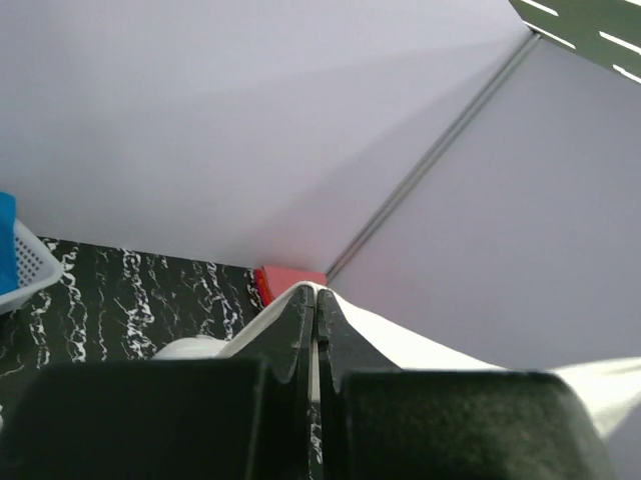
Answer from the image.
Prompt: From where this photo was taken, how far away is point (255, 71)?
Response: 74.8 cm

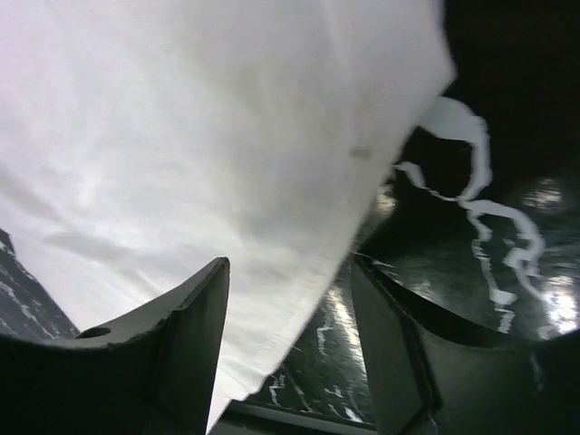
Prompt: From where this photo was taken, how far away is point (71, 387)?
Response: 5.0 cm

